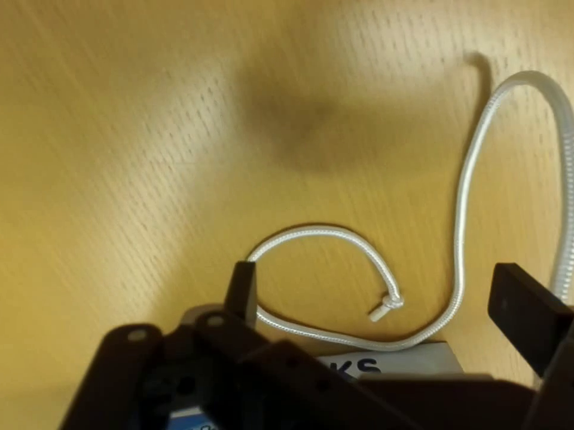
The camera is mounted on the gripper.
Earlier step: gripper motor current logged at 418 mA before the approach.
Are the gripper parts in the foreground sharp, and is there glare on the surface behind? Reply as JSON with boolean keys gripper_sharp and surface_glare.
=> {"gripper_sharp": false, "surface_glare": true}
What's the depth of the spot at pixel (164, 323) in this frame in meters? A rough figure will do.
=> 0.30 meters
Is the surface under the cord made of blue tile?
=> No, it's a yellowish-brown surface with a wood grain look.
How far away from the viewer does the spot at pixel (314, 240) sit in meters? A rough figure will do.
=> 0.27 meters
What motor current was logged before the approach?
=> The logged gripper motor current was 418 mA.
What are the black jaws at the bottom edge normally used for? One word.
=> Gripping
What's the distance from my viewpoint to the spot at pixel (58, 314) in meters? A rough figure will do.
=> 0.29 meters
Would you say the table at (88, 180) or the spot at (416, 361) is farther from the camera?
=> the spot at (416, 361)
